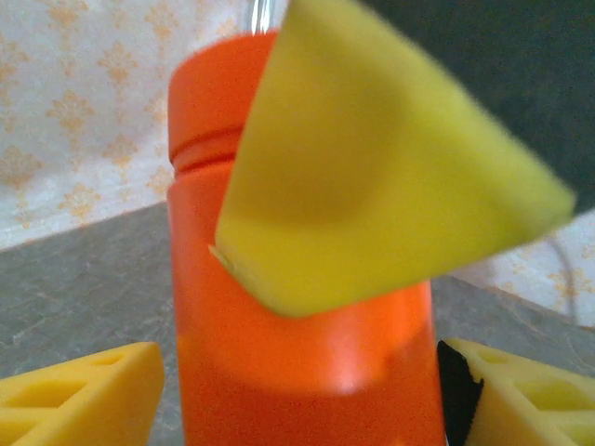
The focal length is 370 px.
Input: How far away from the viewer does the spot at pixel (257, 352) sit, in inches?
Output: 2.3 in
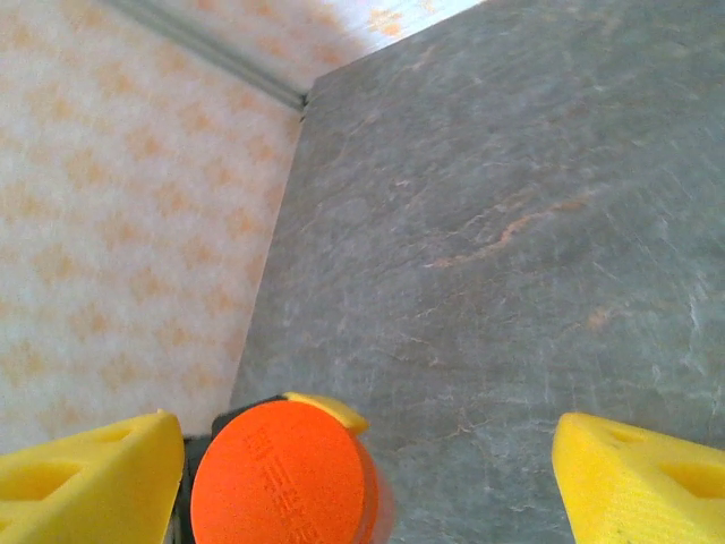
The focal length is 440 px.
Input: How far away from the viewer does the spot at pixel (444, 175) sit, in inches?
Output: 19.3 in
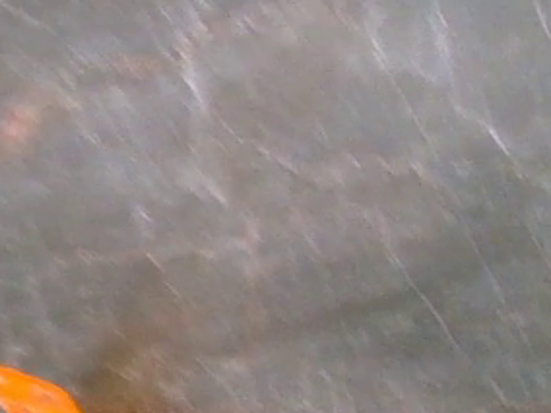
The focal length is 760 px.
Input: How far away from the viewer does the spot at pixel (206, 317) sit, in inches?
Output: 8.7 in
